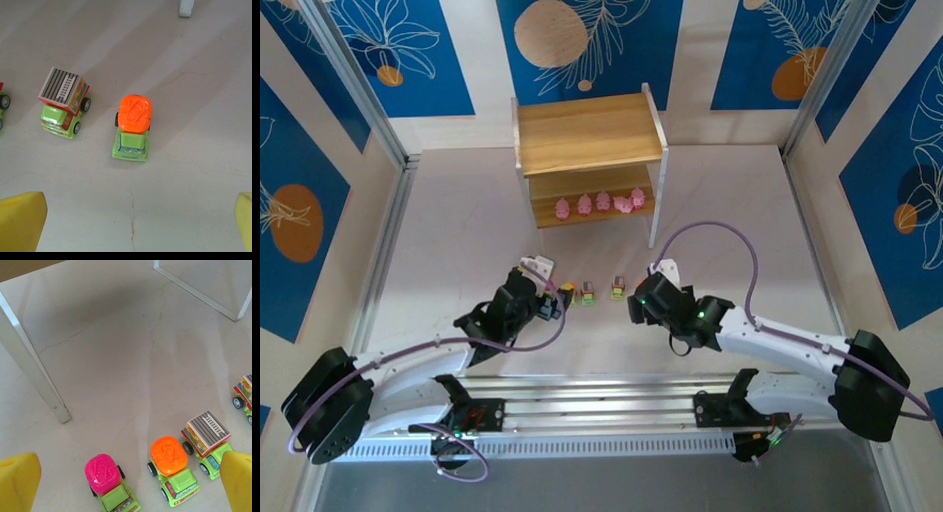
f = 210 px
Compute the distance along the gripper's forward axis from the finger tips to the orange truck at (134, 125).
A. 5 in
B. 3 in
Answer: B
